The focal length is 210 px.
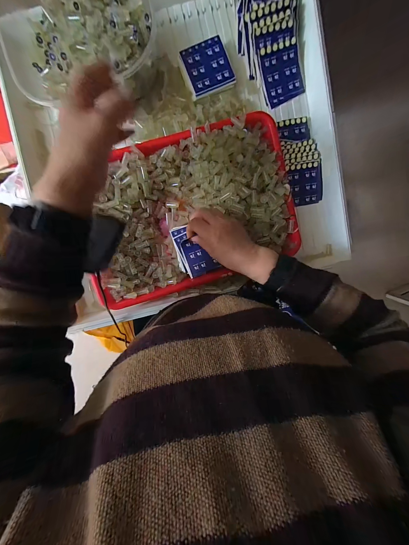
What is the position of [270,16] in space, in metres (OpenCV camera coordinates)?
(0.115, -0.444, 0.362)

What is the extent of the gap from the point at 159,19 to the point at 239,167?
1.086 ft

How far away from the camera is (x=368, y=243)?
5.294ft

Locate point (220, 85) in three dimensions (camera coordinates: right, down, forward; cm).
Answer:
(2.9, -34.0, 38.1)

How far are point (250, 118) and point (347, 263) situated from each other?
1.793 m

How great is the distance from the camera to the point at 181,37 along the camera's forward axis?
1.292 feet

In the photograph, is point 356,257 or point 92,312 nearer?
point 92,312

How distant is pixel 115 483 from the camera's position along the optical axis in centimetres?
12.7

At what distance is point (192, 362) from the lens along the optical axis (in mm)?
192

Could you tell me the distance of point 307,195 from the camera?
43.2 centimetres

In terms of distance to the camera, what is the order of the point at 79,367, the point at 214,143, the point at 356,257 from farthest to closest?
the point at 356,257
the point at 214,143
the point at 79,367

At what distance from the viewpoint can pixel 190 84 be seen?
15.01 inches

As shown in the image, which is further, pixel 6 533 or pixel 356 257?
pixel 356 257

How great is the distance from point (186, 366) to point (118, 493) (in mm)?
87

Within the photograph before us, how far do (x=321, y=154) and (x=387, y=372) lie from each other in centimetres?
39.6

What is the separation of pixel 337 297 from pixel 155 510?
0.971 ft

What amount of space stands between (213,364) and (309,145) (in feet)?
1.488

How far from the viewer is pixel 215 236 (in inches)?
12.48

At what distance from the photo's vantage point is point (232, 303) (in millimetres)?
279

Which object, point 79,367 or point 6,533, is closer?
point 6,533

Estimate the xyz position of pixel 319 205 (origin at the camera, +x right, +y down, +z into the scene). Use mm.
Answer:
(242, -143, 441)

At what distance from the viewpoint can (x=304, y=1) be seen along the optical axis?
1.218 feet

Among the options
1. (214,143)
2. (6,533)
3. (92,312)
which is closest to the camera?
(6,533)
